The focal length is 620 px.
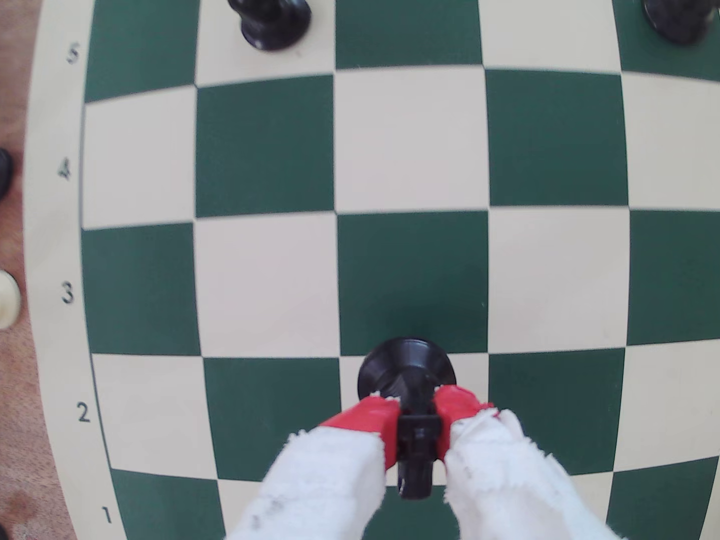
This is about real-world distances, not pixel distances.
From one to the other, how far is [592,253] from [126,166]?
4.92 inches

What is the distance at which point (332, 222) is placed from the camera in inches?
5.98

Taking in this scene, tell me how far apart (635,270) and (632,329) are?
1.5 cm

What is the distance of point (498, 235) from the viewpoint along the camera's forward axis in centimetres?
14.8

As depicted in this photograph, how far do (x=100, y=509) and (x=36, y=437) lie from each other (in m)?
0.032

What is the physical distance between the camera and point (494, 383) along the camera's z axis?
5.98 inches

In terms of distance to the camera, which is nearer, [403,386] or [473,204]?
[403,386]

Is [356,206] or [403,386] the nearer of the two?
[403,386]

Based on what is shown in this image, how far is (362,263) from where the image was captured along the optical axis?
0.499 ft

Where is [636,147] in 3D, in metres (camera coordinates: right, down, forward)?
(0.071, -0.032, 0.142)

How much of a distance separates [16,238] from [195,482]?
9.3 centimetres

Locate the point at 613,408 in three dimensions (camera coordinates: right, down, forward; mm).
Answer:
(67, 37, 149)

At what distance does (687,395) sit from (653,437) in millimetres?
15

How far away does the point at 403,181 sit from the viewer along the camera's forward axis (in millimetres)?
149

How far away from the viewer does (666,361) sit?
0.147m

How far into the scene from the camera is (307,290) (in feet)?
0.506

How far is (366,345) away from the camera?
0.154m

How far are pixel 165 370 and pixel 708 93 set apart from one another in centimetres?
16.9

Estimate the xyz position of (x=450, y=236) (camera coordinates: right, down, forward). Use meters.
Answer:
(0.022, -0.008, 0.149)

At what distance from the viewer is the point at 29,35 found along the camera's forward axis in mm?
156
